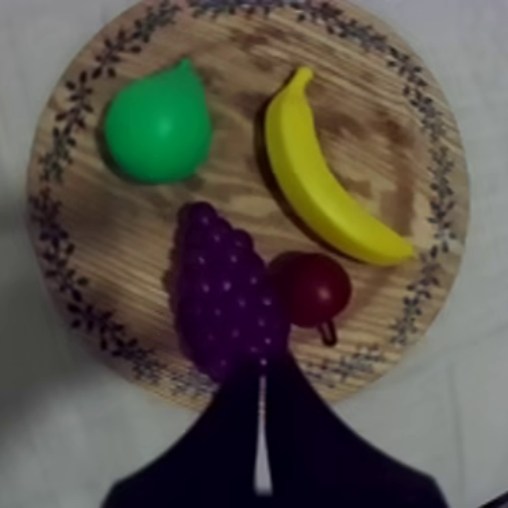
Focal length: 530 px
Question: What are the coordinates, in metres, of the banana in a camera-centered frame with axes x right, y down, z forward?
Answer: (0.050, -0.054, 0.339)

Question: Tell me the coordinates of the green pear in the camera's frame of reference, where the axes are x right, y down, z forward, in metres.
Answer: (-0.055, -0.076, 0.296)

